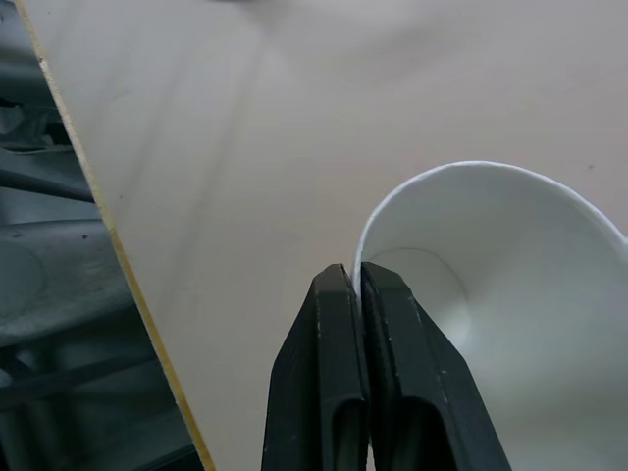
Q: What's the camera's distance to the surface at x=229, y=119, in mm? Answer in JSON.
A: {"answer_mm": 177}
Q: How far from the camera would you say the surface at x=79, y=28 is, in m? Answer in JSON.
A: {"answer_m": 0.183}
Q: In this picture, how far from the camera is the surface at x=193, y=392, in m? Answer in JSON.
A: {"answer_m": 0.157}
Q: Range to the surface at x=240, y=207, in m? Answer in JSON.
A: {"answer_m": 0.171}
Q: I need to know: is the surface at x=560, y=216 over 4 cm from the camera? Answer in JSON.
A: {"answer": true}
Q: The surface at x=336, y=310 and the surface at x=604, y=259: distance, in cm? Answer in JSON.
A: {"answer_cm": 6.3}
